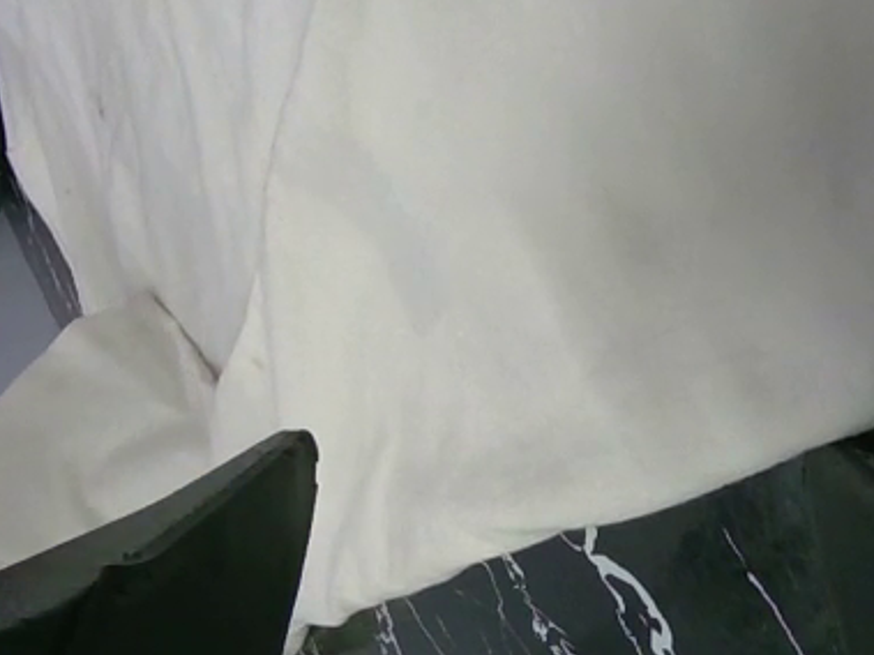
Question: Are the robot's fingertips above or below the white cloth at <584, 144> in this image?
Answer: below

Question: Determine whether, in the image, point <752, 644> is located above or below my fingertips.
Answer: below

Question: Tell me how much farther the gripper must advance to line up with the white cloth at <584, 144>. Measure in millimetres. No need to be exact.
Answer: 49 millimetres

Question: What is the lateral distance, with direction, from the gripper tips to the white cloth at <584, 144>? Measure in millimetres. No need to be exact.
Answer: right: 5 millimetres

